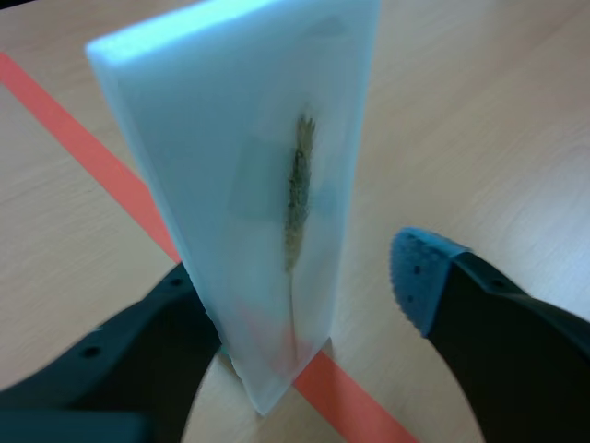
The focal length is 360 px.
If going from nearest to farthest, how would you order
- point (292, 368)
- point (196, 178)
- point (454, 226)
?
point (196, 178) < point (292, 368) < point (454, 226)

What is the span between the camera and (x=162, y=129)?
0.176 feet

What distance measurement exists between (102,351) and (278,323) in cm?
6.2

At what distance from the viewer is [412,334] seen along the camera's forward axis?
16.4 cm

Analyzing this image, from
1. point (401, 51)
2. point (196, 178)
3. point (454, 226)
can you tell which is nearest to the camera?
point (196, 178)

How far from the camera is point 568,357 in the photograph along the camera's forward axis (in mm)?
70

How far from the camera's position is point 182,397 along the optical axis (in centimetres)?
9.7

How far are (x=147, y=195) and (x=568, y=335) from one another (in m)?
0.205

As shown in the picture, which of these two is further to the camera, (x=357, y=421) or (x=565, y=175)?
(x=565, y=175)

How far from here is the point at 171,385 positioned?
0.091m

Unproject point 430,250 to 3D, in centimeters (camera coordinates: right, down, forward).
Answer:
(4.1, 0.7, 11.3)

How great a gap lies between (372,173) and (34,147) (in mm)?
220

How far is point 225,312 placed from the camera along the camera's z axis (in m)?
0.099

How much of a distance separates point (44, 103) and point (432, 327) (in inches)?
11.74

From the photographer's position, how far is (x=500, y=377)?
0.091 metres

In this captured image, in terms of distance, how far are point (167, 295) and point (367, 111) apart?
8.33 inches

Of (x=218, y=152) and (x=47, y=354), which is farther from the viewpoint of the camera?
(x=47, y=354)

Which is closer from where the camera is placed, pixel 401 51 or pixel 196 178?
pixel 196 178

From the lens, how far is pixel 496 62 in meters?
0.300

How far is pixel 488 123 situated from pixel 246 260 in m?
0.231

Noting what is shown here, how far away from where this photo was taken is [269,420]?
143mm

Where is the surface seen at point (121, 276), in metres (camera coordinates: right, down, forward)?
(-0.089, 0.024, 0.181)

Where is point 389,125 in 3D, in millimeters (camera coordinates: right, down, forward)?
(63, -72, 250)
